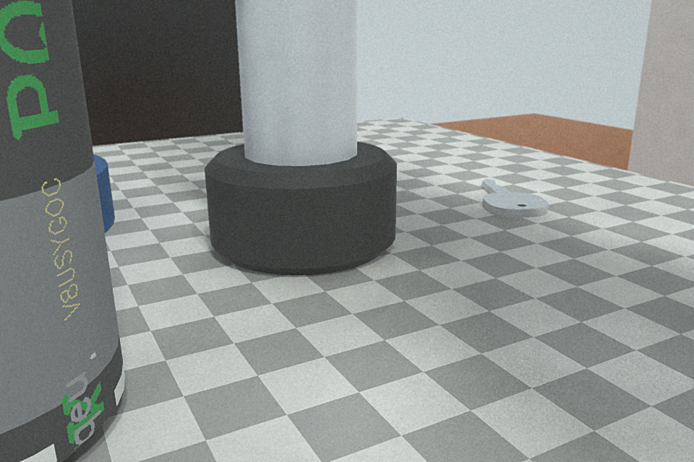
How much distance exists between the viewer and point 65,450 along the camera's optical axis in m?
0.113

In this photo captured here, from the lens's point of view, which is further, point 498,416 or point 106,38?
point 106,38

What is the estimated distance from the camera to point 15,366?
0.336 ft

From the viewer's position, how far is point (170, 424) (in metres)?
0.132

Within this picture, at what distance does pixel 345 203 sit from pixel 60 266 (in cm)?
10.6

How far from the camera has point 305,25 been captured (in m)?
0.193

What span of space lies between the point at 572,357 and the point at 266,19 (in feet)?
0.436

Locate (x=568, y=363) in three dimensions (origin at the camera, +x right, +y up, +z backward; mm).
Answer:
(55, -33, -154)

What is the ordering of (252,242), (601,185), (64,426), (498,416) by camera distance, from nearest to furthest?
1. (64,426)
2. (498,416)
3. (252,242)
4. (601,185)

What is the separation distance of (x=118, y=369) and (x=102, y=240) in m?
0.028

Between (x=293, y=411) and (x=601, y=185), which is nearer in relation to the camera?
(x=293, y=411)

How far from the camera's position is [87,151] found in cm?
11.5

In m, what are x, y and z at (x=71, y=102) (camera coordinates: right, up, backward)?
(-0.048, 0.022, -0.108)

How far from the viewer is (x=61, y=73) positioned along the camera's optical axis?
105mm

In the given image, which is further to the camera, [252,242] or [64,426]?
[252,242]

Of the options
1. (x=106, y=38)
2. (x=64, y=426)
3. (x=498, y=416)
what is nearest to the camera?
(x=64, y=426)

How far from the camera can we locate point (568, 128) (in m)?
5.361

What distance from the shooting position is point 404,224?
25.9 centimetres

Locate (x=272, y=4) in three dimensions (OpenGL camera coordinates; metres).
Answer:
(-0.023, 0.070, -0.191)

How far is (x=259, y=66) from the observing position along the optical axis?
0.200 metres

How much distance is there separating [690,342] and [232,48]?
1.834 feet

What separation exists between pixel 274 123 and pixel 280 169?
0.61 inches
